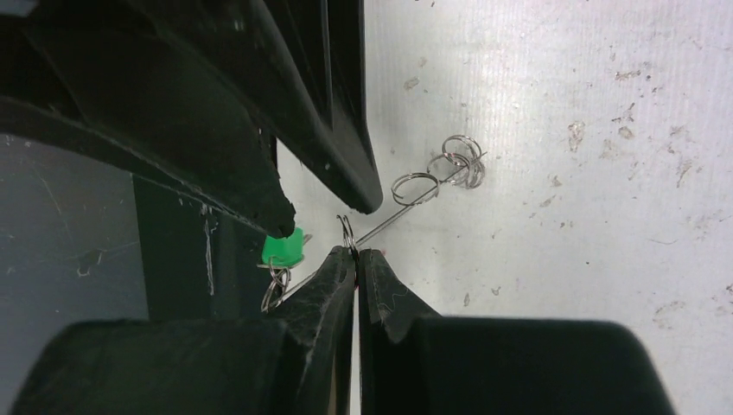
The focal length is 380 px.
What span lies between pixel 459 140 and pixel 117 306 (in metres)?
0.357

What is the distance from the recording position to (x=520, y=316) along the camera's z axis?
0.973ft

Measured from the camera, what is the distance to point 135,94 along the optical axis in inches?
3.37

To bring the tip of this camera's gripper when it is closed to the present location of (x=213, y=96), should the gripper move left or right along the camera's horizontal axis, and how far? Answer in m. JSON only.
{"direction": "left", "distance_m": 0.038}

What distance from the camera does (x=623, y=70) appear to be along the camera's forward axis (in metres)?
0.253

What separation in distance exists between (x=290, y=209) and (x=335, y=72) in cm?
5.5

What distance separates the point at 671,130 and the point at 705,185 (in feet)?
0.149

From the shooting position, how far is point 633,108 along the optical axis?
10.07 inches

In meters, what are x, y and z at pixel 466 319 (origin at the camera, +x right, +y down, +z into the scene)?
(0.009, 0.010, 0.034)

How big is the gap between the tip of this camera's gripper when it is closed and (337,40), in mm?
78

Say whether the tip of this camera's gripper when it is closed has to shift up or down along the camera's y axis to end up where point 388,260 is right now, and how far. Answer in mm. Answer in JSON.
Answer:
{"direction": "down", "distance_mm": 26}

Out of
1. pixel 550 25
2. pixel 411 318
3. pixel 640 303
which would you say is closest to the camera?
pixel 411 318

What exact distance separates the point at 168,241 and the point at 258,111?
305mm

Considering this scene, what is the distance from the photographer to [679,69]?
0.247 metres

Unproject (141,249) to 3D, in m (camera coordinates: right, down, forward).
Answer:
(-0.208, 0.040, 0.348)

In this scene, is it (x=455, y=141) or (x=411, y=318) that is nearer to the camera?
(x=411, y=318)

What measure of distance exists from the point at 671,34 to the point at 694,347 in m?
0.227

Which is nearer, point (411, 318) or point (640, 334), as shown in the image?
point (411, 318)

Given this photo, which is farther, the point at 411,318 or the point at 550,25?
the point at 550,25

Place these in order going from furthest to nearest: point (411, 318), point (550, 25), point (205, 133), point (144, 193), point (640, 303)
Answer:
point (144, 193), point (640, 303), point (550, 25), point (205, 133), point (411, 318)

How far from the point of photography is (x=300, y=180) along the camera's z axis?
1.015 feet

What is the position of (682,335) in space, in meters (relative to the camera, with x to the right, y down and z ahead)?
(0.239, 0.097, 0.278)

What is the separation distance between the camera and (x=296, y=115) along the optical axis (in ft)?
0.281

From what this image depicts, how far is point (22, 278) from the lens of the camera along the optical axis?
1.248 feet

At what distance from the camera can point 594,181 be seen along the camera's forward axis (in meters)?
0.269

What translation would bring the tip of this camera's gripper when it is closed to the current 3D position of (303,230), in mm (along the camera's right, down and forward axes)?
(-47, 2, 167)

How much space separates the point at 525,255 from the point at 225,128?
24.9 centimetres
